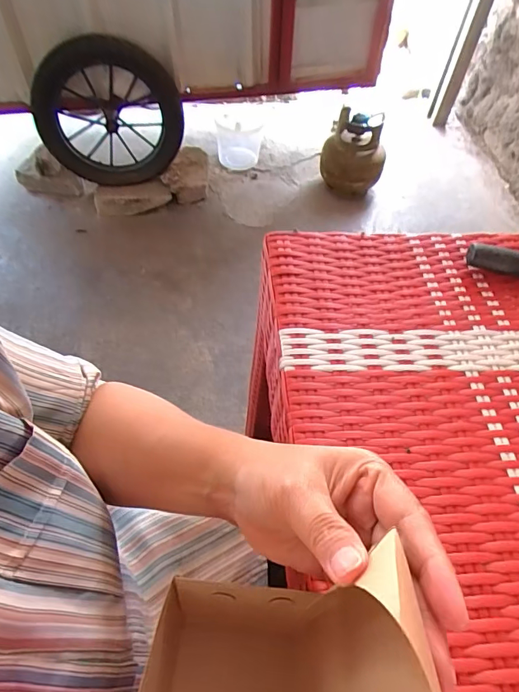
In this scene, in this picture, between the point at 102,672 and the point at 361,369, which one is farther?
the point at 361,369

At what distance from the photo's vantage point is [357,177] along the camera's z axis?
1738mm

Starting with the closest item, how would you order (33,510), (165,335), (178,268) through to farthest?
(33,510) < (165,335) < (178,268)

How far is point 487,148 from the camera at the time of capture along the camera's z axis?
2.053m

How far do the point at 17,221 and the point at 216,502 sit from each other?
5.355 feet

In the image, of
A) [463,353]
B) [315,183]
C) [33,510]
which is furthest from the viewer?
[315,183]

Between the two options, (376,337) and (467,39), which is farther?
(467,39)

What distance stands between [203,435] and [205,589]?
9.5cm

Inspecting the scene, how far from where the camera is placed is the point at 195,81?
1.573 m

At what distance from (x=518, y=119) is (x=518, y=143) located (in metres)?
0.096

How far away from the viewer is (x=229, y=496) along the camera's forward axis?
264 mm

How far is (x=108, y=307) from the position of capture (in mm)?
1367

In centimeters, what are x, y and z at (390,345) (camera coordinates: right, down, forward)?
(12.2, 0.0, 40.9)

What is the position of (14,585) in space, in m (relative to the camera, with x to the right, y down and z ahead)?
(-0.134, 0.131, 0.240)

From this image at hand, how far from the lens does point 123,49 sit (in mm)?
1228

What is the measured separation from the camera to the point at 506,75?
2.016 meters

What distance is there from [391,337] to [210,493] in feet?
0.757

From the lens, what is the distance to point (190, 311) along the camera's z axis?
1384mm

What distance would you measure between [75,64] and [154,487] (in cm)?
140.9

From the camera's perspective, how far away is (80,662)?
256mm

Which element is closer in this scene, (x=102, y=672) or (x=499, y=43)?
(x=102, y=672)

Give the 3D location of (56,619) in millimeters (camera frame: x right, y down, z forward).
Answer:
(-116, 157, 252)

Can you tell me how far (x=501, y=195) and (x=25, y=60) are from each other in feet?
6.148
